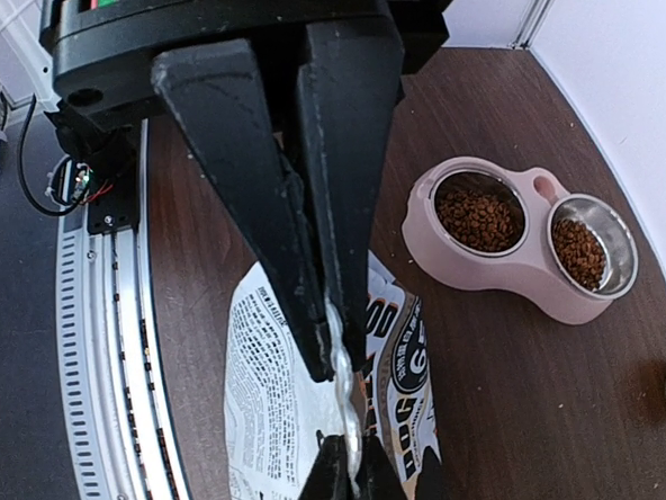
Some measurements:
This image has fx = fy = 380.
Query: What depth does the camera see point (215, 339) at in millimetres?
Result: Roughly 374mm from the viewpoint.
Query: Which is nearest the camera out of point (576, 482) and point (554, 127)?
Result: Point (576, 482) is closer to the camera.
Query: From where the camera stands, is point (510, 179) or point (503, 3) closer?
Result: Closer: point (510, 179)
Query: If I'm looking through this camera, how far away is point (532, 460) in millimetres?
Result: Point (532, 460) sits about 338mm away.
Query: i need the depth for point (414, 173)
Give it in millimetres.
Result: It's 472mm away.
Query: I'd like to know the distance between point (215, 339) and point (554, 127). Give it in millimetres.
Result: Around 593mm, point to point.
